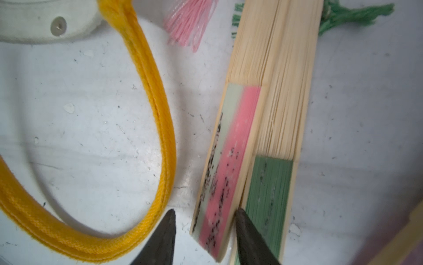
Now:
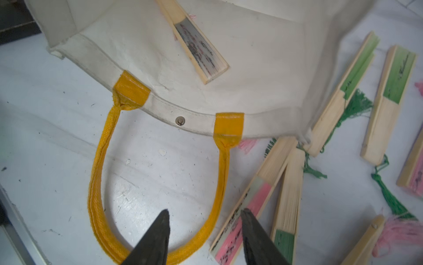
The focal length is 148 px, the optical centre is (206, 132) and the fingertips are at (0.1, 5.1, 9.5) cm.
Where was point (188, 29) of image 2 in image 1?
out of view
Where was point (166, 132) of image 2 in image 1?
[61, 73]
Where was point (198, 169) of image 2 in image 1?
[126, 112]
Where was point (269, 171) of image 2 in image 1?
[248, 61]
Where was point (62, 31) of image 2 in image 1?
out of view
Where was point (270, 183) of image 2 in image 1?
[255, 84]
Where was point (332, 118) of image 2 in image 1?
out of view
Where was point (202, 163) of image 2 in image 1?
[129, 99]
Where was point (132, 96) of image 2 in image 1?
out of view
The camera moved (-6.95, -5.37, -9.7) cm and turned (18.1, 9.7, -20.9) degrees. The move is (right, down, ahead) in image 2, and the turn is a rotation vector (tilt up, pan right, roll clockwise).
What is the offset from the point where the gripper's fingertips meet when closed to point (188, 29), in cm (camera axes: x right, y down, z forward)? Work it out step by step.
In image 1: out of view, so can't triangulate
Estimated depth ≈ 22.6 cm
Right of the camera ≈ -2.7 cm
Down from the camera ≈ -14.6 cm
From the fingertips = (right, down, depth) − fingertips = (-2.7, -14.6, 22.6) − (0.1, 5.1, 9.5) = (-2.8, -19.7, 13.1) cm
Would closing now pinch that exact spot? no
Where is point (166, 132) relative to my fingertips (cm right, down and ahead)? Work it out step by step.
In image 1: (61, 73)
Lens distortion: small
Corrected for the turn = (61, 73) rotated by (-18.1, -9.7, 20.9) degrees = (54, 63)
Parallax in x = 54 − 166 = -112 px
Pixels from centre = 54 − 206 = -152 px
Depth = (focal length × move right − pixels from centre × move ahead) ÷ parallax = (148 × (-6.95) − (-152) × (-9.7)) ÷ (-112) = (-1028.6 − 1474.4) ÷ (-112) = -2503 ÷ (-112) = 22.3 cm
Right of the camera = (x − centre x) × depth ÷ focal length = (166 − 206) × 22.3 ÷ 148 = -6.0 cm
Down from the camera = (y − centre y) × depth ÷ focal length = (132 − 132) × 22.3 ÷ 148 = 0.0 cm
From the fingertips = (right, down, depth) − fingertips = (-6.0, 0.0, 22.3) − (0.1, 5.1, 9.5) = (-6.1, -5.1, 12.8) cm
Would closing now pinch that exact spot? no
